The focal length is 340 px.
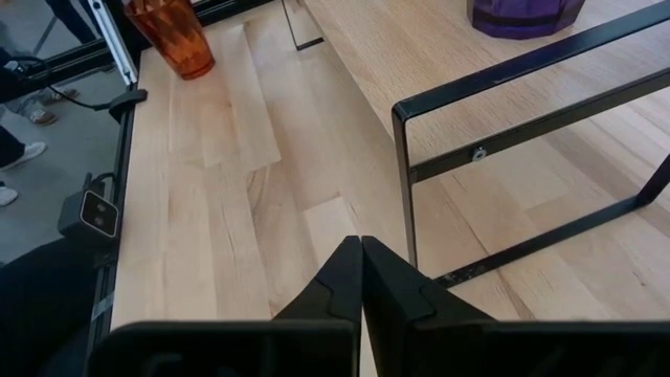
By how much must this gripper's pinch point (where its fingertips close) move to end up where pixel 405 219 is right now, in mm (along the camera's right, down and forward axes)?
(30, -2, 85)

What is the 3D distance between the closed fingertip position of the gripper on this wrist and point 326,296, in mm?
45

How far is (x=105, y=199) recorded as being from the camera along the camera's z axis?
1.311ft

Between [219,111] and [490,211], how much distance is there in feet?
1.213

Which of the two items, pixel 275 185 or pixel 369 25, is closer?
pixel 369 25

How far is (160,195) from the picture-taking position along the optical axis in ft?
1.310

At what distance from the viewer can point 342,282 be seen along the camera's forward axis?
0.072m

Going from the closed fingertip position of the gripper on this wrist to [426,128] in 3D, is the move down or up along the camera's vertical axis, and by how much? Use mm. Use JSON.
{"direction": "up", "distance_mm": 50}

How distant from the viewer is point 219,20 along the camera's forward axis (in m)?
0.645

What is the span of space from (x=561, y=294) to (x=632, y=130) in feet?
0.612

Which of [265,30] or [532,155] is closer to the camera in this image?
[532,155]

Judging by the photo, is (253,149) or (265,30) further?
(265,30)

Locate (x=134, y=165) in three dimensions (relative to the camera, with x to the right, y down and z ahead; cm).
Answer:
(-26.4, -3.2, 44.3)

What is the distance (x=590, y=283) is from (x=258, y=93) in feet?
1.409

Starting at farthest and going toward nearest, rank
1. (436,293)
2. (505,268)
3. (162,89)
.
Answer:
(162,89)
(505,268)
(436,293)

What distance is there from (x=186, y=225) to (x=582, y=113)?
353 mm

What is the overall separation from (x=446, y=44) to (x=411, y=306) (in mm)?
192

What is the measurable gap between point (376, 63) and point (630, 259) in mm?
240

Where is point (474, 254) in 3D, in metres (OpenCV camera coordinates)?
(0.115, 0.053, 0.279)

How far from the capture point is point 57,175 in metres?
1.731

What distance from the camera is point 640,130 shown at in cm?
31.3

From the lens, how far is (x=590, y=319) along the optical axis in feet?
0.772

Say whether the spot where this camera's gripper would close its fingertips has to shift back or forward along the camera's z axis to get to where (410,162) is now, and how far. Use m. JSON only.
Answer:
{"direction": "forward", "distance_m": 0.050}

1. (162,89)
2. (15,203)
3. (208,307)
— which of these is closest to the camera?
(208,307)

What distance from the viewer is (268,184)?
0.373 metres

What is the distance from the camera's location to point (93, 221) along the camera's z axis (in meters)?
0.344

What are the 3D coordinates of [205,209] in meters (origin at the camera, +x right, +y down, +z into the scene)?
(-0.142, 0.022, 0.371)
